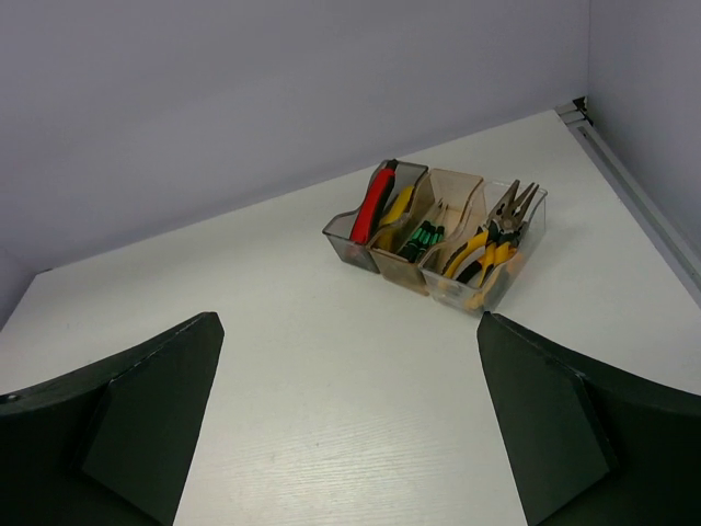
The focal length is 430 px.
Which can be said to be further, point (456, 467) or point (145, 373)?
point (456, 467)

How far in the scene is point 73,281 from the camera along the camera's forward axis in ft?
2.869

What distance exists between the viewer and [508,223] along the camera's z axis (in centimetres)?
48.5

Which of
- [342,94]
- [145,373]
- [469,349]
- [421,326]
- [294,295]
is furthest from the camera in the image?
[342,94]

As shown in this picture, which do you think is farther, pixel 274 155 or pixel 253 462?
pixel 274 155

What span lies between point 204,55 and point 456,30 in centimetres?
37.0

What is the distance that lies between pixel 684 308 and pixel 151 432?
48.6cm

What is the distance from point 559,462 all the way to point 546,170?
0.590 m

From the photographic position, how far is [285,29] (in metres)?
0.610

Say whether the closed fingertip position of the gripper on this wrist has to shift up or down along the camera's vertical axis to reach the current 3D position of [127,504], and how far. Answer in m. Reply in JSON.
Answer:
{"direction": "down", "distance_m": 0.030}

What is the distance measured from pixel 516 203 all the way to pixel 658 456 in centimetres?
46.4

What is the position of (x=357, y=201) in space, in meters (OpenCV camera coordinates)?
(0.018, -0.099, 0.709)

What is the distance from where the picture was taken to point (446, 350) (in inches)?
18.69

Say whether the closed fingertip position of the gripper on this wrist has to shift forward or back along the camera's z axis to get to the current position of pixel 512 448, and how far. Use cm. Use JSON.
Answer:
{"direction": "back", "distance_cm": 3.2}

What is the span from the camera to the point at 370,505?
39.7 cm

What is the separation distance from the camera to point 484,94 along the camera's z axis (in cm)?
68.7

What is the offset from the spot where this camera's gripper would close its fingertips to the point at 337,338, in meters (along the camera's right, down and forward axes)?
(-0.011, 0.075, 0.390)

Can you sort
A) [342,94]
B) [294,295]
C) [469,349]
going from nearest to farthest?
[469,349]
[294,295]
[342,94]

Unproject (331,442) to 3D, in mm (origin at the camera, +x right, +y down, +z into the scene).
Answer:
(-16, 190, 452)

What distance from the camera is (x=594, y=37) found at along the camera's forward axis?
605mm

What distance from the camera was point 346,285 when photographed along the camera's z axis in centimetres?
59.4

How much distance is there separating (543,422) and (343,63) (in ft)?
2.119

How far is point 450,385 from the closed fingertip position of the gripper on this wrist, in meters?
0.334

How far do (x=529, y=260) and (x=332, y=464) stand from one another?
32.1 cm

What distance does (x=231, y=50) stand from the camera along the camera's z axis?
24.81 inches

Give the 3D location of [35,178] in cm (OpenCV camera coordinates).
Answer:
(-57.3, -15.3, 78.6)
